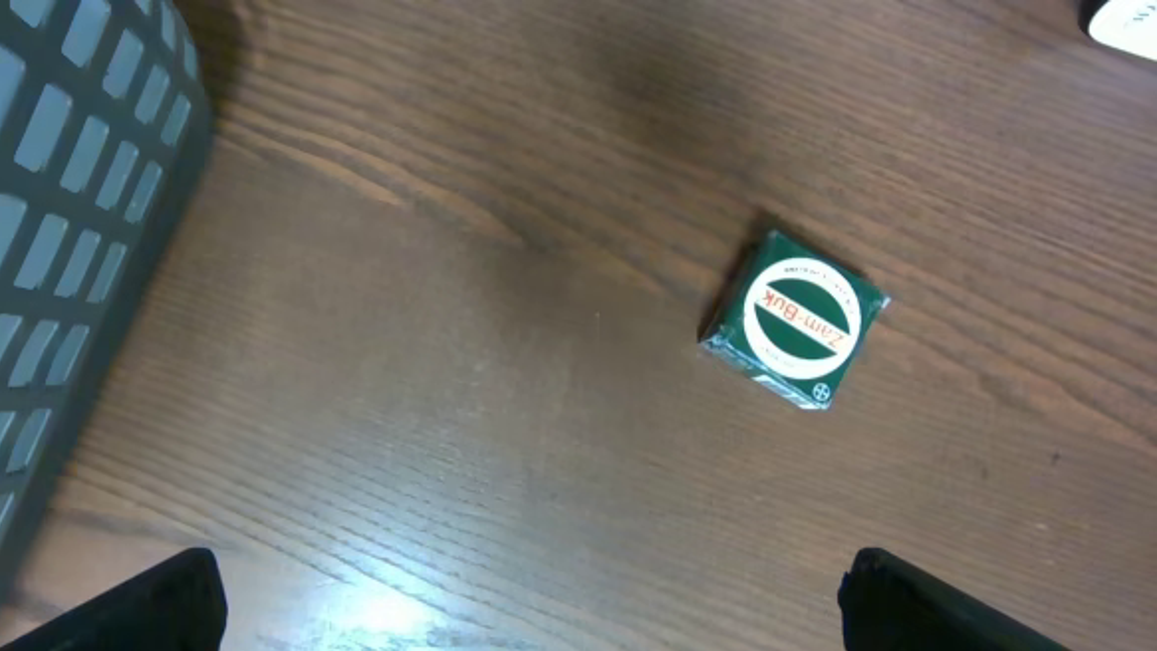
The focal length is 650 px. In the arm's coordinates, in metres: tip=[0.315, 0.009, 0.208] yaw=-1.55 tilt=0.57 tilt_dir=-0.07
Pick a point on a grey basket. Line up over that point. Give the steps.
Grey basket: pixel (48, 106)
Going straight down, the gripper lands at: (496, 477)
Gap right in the picture ≈ -0.140 m
Gap up in the picture ≈ 0.118 m
Picture right, in the arm's axes = (cos(yaw), sin(yaw)) = (cos(-1.55), sin(-1.55)) = (0.021, -1.000)
Picture up, in the arm's axes = (-sin(yaw), cos(yaw)) = (1.000, 0.021)
Move = gap right * picture right + gap up * picture up = -0.140 * (0.021, -1.000) + 0.118 * (1.000, 0.021) = (0.115, 0.142) m
Target = tip + move = (0.315, 0.009) + (0.115, 0.142) = (0.430, 0.151) m
Length of the move = sqrt(0.115^2 + 0.142^2) = 0.183 m
Lined up before moving (within 0.02 m)? 0.183 >= 0.02, so no
